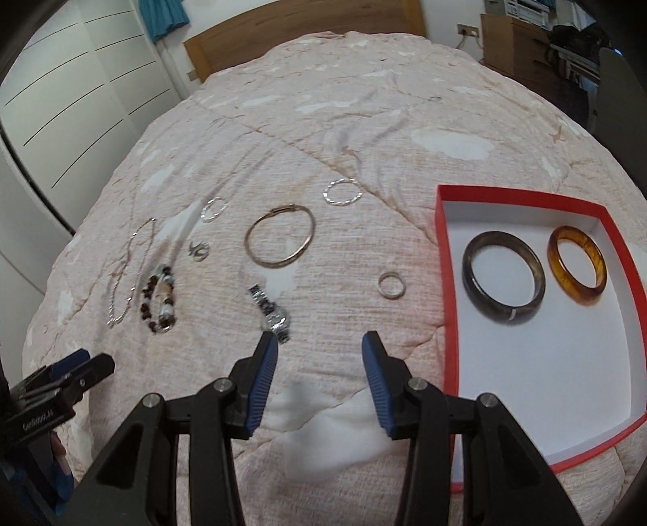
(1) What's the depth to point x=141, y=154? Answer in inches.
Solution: approx. 25.1 inches
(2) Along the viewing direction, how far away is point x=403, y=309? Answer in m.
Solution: approx. 0.162 meters
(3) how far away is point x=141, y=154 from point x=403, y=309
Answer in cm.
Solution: approx. 95.0 centimeters
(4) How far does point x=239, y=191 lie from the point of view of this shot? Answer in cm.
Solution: approx. 27.9 centimeters
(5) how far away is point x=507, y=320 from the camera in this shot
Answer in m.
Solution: approx. 0.137 meters
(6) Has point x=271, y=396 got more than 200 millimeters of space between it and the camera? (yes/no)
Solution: no
